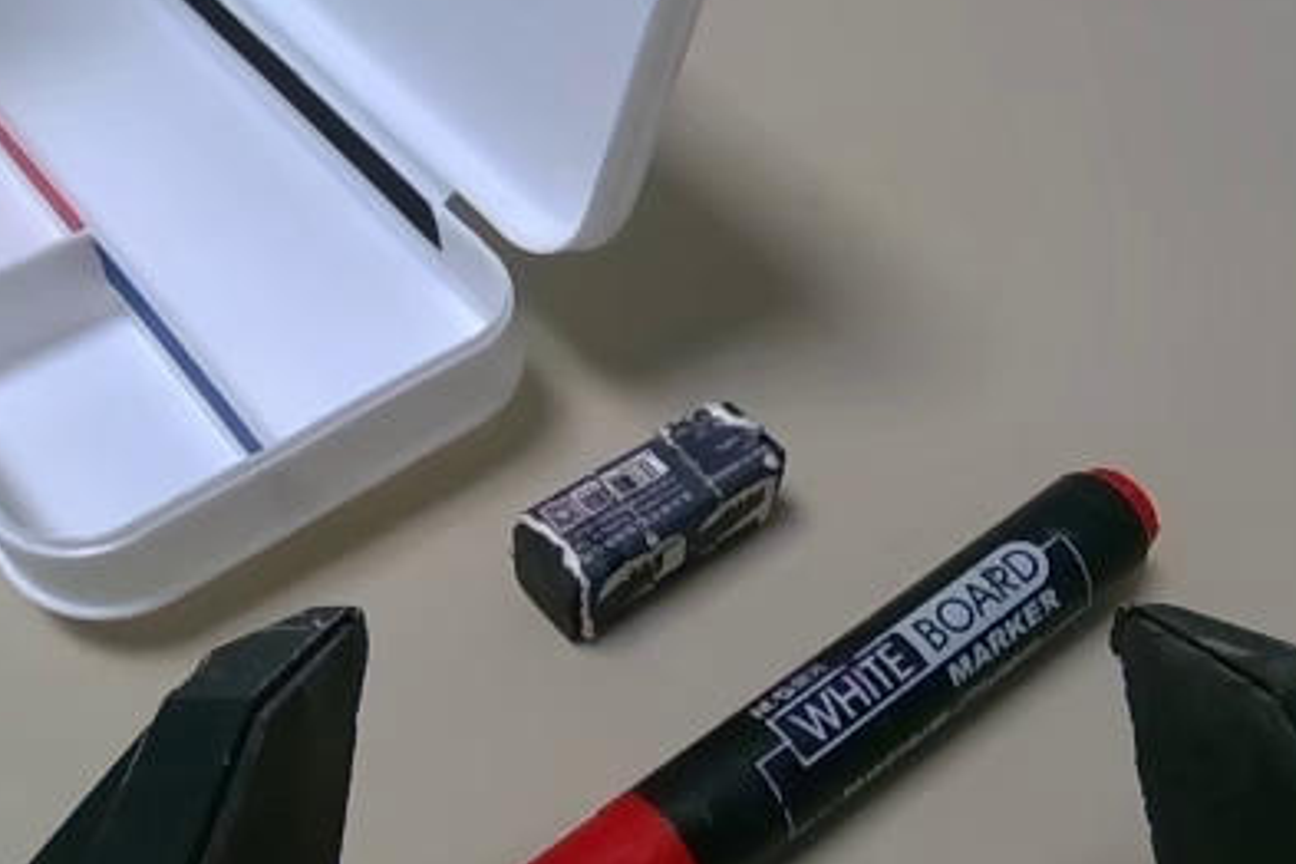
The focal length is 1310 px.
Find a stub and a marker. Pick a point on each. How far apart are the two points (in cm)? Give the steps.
Stub: pixel (651, 519), depth ≈ 19.2 cm
Marker: pixel (796, 743), depth ≈ 16.9 cm
Difference across the image ≈ 3.5 cm
Depth difference = 19.2 − 16.9 = 2.3 cm
Total distance = √(difference across the image² + depth difference²) = √(3.5² + 2.3²) = 4.2 cm
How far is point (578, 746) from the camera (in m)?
0.183
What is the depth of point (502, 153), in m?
0.211
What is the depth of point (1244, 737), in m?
0.096
